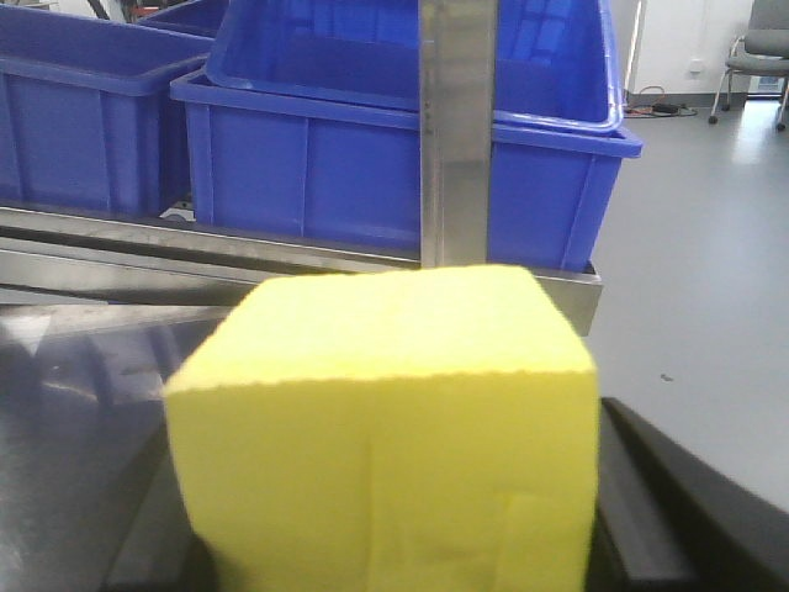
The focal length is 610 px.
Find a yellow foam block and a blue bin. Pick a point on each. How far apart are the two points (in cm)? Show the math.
Yellow foam block: pixel (385, 432), depth ≈ 7.5 cm
Blue bin: pixel (91, 123), depth ≈ 62.0 cm
Offset across the image ≈ 34.9 cm
Depth offset = 62.0 − 7.5 = 54.5 cm
Straight-line distance = √(offset across the image² + depth offset²) = √(34.9² + 54.5²) = 64.7 cm
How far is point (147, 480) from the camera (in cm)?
8.6
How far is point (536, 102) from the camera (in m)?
0.82
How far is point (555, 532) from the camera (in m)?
0.08
